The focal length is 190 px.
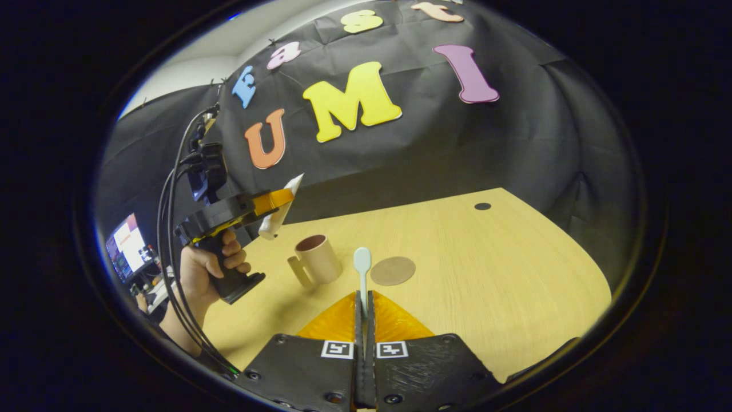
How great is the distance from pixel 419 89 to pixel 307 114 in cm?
45.6

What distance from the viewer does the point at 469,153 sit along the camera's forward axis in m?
0.50

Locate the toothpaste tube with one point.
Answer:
(271, 225)

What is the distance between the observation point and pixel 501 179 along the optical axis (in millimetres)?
504

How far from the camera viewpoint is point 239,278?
16.9 centimetres

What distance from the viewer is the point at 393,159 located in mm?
597

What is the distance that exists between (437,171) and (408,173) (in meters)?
0.10

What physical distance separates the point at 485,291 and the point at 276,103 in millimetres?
1057

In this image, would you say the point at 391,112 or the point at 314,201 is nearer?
the point at 391,112

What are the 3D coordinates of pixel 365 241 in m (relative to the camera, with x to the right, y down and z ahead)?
(-0.007, 0.089, 0.476)

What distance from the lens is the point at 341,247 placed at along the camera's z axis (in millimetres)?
474

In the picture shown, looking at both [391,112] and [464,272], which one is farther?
[391,112]

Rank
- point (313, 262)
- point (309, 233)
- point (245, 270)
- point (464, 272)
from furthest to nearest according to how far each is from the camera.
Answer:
1. point (309, 233)
2. point (313, 262)
3. point (464, 272)
4. point (245, 270)

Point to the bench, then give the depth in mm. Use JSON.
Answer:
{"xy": [486, 269], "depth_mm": 250}

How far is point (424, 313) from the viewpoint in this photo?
212mm

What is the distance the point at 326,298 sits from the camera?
0.29 meters

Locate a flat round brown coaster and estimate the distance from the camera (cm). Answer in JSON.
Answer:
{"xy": [393, 270], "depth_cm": 33.1}

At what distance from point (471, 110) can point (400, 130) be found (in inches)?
10.22

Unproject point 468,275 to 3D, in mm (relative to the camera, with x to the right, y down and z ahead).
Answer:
(166, 119, 254)

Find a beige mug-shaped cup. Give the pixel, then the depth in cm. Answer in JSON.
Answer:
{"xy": [315, 260], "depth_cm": 31.2}

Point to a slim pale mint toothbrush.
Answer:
[362,274]

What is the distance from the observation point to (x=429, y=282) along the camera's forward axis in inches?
10.70
